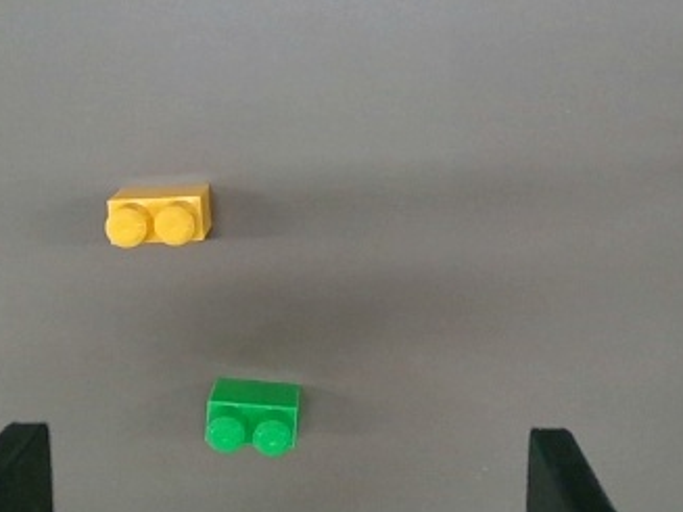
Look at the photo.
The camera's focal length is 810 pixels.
Which way, right or left, should the robot turn its wrist to bring the yellow block at pixel column 145, row 214 to the middle of the picture? Left.
If this picture were rotated 180 degrees, would the green brick at pixel column 257, row 412 end up to the right or left of the yellow block at pixel column 145, row 214? Left.
Scanning the photo from top to bottom, do you reach the yellow block at pixel column 145, row 214 before the green brick at pixel column 257, row 412? Yes.
